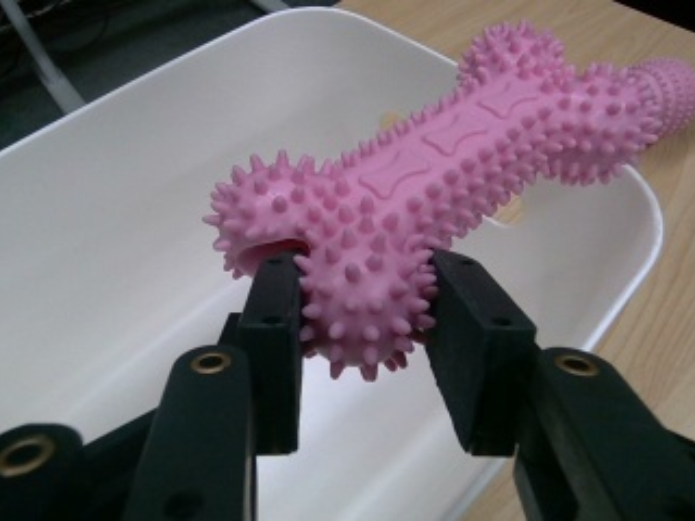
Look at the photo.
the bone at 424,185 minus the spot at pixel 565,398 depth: 4 cm
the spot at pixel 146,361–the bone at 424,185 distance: 22 cm
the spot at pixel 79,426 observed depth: 25 cm
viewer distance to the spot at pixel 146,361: 26 cm
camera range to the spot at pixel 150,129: 20 cm
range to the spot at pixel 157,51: 154 cm
